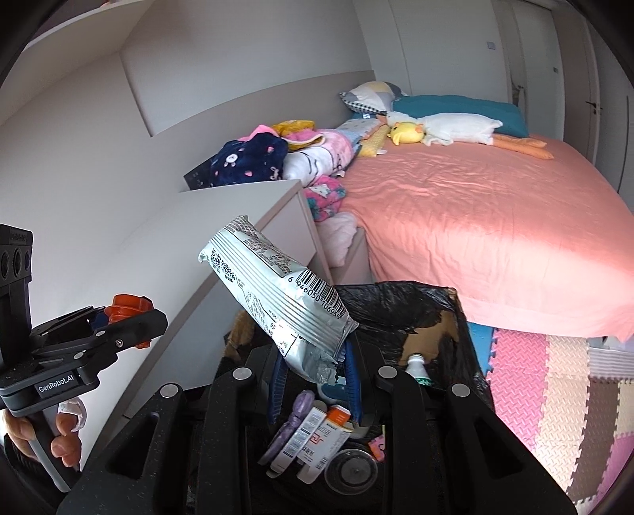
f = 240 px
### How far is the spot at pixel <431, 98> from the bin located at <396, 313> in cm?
177 cm

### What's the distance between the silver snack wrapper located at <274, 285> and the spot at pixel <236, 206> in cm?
39 cm

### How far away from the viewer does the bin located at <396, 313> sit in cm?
33 cm

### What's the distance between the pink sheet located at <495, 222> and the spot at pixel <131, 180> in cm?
113 cm

